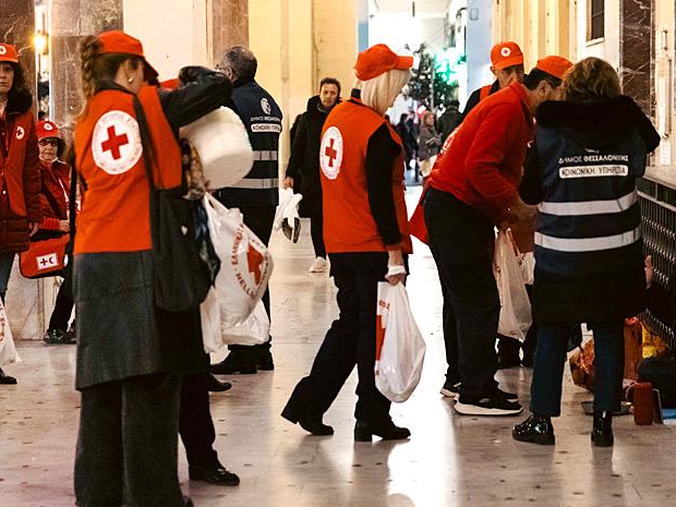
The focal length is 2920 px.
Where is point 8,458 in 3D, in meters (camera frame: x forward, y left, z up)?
(13.00, 1.46, -0.91)

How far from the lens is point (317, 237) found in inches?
1090

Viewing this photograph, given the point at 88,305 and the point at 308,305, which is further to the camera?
the point at 308,305

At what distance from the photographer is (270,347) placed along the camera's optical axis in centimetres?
1891

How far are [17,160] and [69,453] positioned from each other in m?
4.23

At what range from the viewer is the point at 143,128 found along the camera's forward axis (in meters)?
9.96

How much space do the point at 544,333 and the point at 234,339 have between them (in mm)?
1427

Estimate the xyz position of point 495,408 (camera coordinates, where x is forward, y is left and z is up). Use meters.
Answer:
(14.57, -0.79, -0.77)

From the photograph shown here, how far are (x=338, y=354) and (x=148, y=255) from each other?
3530 millimetres

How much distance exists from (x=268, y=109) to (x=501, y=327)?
227 centimetres

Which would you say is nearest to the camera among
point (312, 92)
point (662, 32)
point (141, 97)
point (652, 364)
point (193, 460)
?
point (141, 97)

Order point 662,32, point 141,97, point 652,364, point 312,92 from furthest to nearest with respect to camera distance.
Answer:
point 312,92, point 662,32, point 652,364, point 141,97

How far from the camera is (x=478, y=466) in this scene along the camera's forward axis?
1248 cm

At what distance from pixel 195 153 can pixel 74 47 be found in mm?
15826

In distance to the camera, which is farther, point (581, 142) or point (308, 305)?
point (308, 305)

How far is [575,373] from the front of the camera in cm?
1582

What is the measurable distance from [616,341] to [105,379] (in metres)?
3.61

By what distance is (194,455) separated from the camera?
39.3 feet

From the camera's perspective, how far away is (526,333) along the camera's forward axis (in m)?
16.9

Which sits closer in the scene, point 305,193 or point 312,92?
point 305,193

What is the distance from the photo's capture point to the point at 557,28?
3853cm

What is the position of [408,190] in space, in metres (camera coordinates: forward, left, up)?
(59.67, -1.44, 1.29)

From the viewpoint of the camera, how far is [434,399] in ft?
51.0
